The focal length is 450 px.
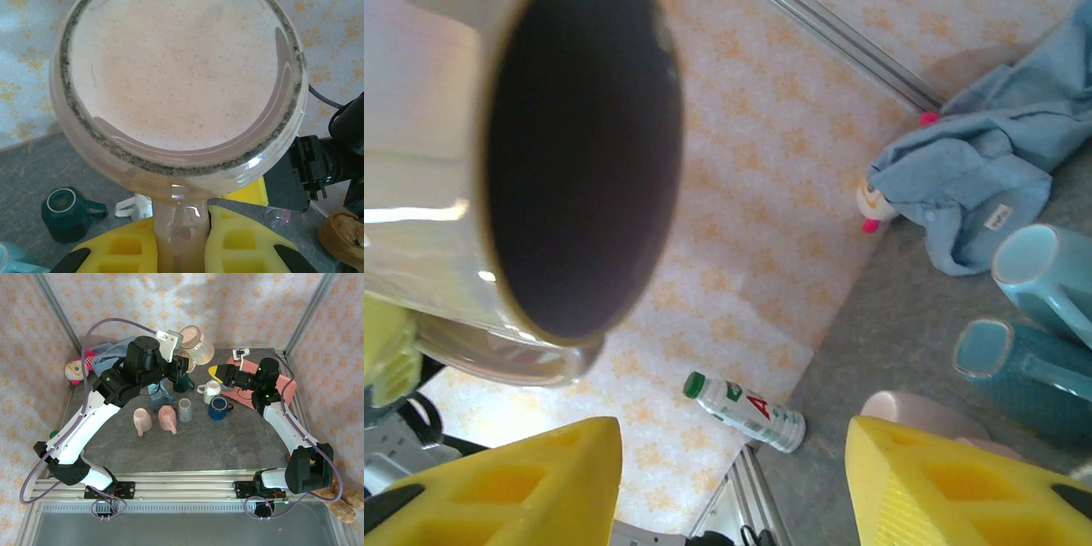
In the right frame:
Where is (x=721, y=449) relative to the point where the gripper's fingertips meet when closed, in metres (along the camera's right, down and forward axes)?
(-0.024, 0.315, 0.767)

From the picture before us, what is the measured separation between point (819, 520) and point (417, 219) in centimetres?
62.1

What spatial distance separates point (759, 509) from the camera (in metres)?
0.70

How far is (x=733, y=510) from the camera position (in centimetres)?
77.0

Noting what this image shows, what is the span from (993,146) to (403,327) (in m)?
0.57

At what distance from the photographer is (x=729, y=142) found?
77.2 centimetres

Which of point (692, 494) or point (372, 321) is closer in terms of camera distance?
point (372, 321)

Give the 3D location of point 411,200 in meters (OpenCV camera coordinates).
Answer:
(-0.052, -0.011, 0.071)

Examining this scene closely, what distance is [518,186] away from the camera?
0.425ft

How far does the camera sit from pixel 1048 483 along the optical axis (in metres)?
0.06

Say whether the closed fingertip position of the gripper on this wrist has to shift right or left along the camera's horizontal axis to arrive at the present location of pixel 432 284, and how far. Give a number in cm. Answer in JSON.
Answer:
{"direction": "left", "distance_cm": 5.9}

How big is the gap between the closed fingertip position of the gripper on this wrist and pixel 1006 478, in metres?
0.05

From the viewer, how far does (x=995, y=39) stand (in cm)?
59.4

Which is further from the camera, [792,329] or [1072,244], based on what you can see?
[792,329]

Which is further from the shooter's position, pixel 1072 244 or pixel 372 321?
pixel 1072 244

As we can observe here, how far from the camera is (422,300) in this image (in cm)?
9.3

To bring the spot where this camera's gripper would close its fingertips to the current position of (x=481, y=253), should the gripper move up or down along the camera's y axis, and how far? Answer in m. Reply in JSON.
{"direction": "up", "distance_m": 0.038}

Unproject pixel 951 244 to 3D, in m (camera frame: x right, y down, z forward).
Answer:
(0.272, -0.031, 0.549)

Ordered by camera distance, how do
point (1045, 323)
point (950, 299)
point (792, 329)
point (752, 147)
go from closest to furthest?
point (1045, 323)
point (950, 299)
point (752, 147)
point (792, 329)

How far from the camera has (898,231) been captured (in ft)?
2.48

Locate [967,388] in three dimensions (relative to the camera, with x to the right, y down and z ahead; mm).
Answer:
(249, 126, 468)

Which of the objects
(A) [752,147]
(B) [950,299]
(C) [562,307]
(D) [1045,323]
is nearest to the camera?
(C) [562,307]

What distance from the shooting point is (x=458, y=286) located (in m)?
0.09

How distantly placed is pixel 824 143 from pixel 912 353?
0.41m

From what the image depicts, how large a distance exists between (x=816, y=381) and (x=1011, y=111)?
1.572 ft

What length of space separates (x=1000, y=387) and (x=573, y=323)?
13.07 inches

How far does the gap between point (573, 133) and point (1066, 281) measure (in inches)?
14.14
